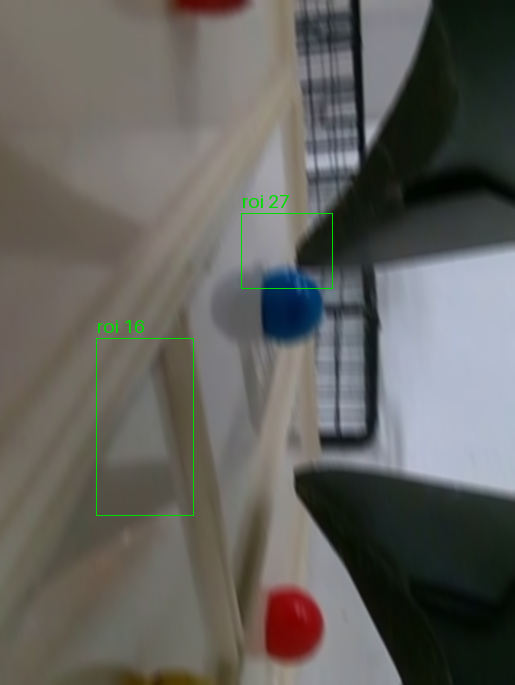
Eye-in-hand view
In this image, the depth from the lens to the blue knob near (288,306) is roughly 15.8 centimetres.
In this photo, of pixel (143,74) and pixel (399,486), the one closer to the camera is pixel (143,74).
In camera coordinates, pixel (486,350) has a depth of 35.2 centimetres.
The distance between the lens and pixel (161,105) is 8.6 centimetres.
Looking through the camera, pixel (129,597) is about 7.3 centimetres away.
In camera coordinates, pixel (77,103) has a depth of 6.2 centimetres.
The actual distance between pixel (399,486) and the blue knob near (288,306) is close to 5.1 centimetres.
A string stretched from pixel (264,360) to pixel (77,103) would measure 10.7 centimetres.
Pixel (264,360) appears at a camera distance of 16.4 centimetres.
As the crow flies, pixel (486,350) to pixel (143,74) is 30.8 centimetres.
